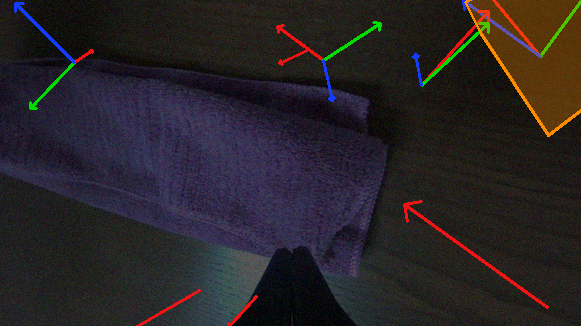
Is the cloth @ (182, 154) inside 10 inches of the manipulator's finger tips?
Yes
